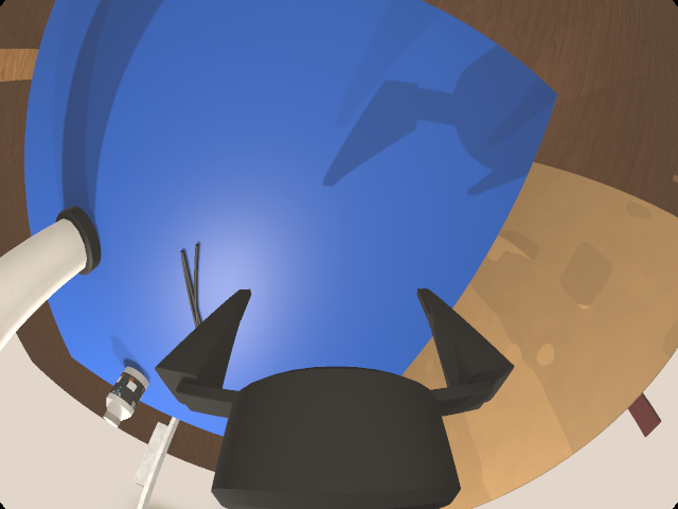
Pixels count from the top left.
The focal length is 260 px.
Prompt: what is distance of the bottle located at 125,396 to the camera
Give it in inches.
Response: Estimated at 11.1 inches.

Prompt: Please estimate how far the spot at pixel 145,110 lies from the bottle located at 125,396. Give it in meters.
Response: Close to 0.420 meters.

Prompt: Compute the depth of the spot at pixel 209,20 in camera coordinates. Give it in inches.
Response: 5.4 inches, roughly.

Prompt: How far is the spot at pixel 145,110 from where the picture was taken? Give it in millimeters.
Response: That's 167 millimeters.

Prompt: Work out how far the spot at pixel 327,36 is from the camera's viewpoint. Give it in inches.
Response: It's roughly 5.9 inches from the lens.

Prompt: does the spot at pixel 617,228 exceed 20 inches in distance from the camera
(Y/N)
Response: N.

